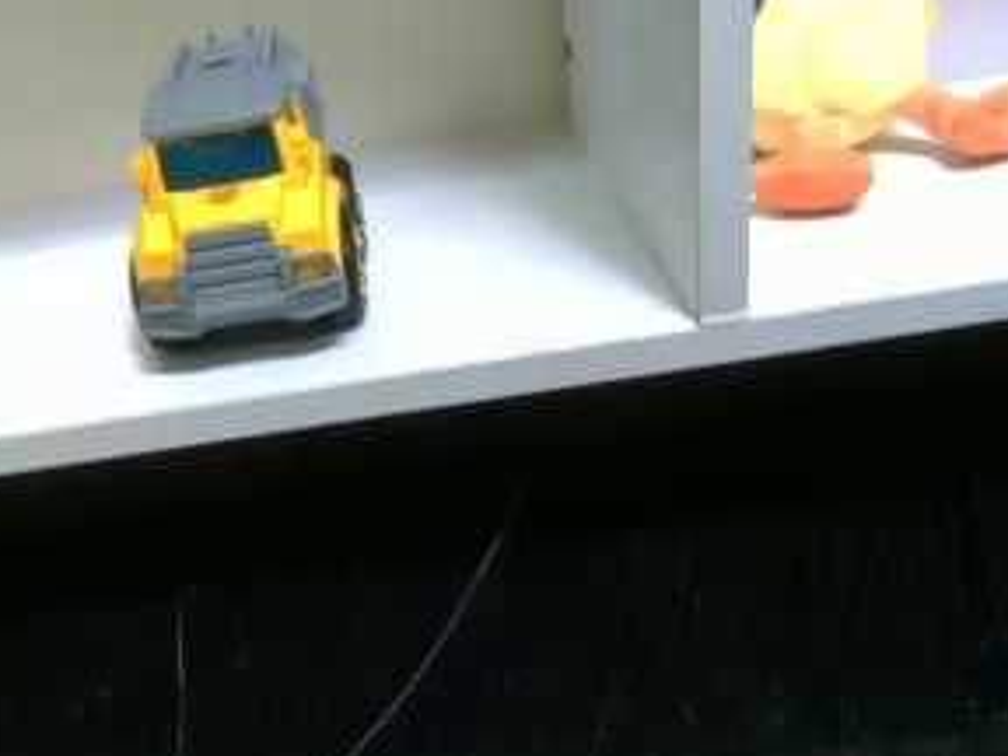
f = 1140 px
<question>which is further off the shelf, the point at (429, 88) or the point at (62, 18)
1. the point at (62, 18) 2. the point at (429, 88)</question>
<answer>1.</answer>
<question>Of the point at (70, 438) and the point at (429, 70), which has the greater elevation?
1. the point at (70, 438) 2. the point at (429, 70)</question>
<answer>2.</answer>
